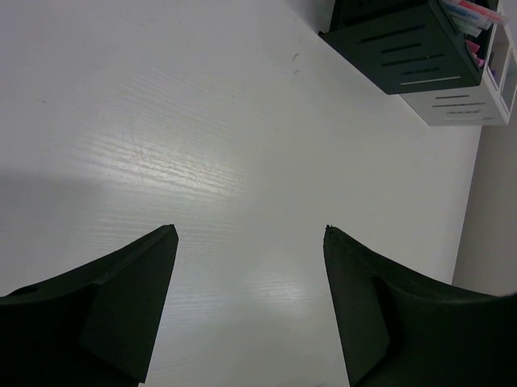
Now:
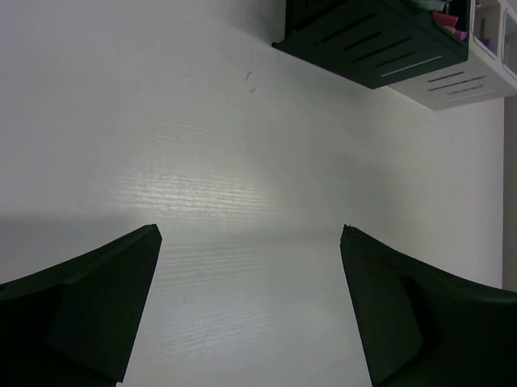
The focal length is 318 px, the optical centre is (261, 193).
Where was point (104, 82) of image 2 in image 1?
[176, 32]
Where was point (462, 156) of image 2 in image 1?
[442, 171]
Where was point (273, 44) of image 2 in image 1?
[319, 33]
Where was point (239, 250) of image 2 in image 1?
[260, 217]
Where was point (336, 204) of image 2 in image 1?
[342, 192]
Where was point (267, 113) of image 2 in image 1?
[303, 96]
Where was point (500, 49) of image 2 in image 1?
[502, 82]
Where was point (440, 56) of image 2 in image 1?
[459, 76]
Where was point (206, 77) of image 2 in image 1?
[260, 50]
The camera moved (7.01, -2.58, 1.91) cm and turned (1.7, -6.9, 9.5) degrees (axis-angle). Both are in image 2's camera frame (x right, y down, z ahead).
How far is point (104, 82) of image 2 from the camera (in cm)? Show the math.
In image 1: (176, 32)
Lens distortion: small
Without the rotation = (176, 32) rotated by (-1.7, 6.9, -9.5) degrees = (193, 60)
Shift in x = 193 - 104 = 89 px
Pixels from centre = 193 - 261 = -68 px
Depth = (focal length * move right - pixels from centre * move ahead) / shift = (318 * 7.01 - (-68) * 1.91) / 89 = (2229.18 - (-129.88)) / 89 = 2359.06 / 89 = 26.5 cm
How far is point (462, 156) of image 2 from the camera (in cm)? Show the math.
In image 1: (442, 171)
Lens distortion: small
Without the rotation = (442, 171) rotated by (-1.7, 6.9, -9.5) degrees = (490, 144)
Shift in x = 490 - 462 = 28 px
Pixels from centre = 490 - 261 = 229 px
Depth = (focal length * move right - pixels from centre * move ahead) / shift = (318 * 7.01 - 229 * 1.91) / 28 = (2229.18 - 437.39) / 28 = 1791.79 / 28 = 64.0 cm
